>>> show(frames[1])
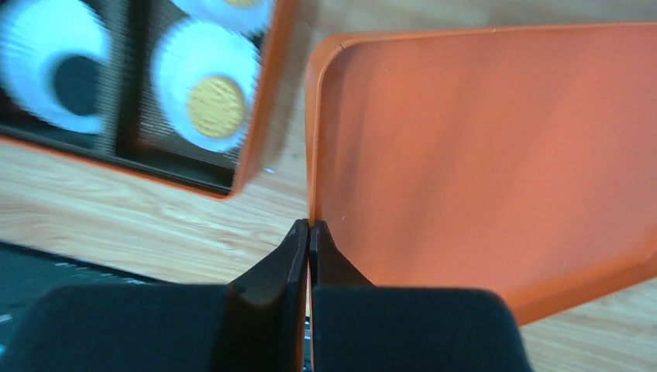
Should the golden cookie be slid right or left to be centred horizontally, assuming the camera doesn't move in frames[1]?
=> right
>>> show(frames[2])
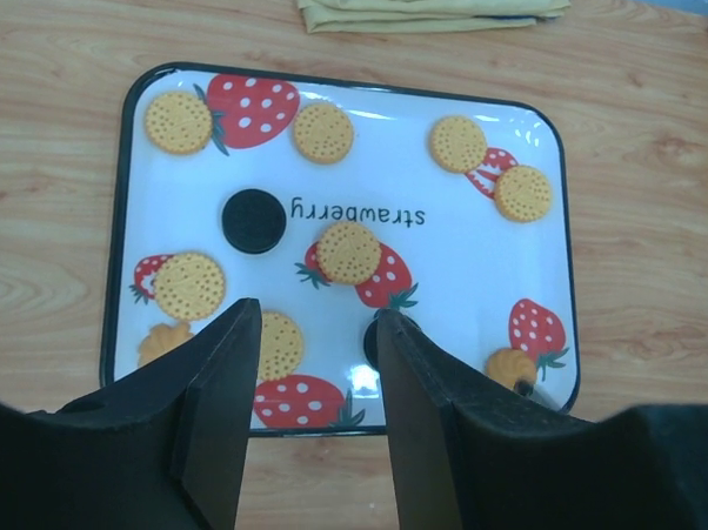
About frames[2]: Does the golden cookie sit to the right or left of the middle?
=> left
